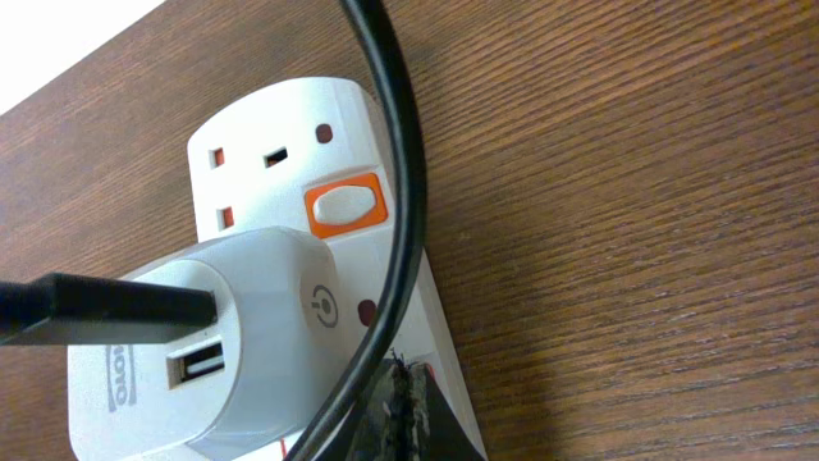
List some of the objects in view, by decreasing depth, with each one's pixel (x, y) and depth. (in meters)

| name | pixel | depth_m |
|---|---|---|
| white power strip | [254, 164] | 0.142 |
| black USB cable | [53, 309] | 0.060 |

